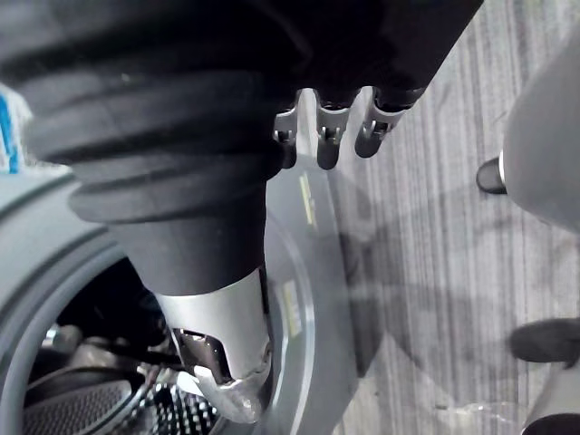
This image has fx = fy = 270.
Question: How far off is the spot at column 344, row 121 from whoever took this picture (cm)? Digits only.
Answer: 14.9

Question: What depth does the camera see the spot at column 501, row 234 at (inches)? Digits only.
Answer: 19.1

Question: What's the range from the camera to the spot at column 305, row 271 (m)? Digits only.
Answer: 0.494

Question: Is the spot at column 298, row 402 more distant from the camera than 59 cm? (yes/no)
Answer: No

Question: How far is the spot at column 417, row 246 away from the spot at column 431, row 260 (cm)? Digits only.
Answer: 3.7

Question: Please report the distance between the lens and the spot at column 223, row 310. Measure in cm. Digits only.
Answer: 6.0

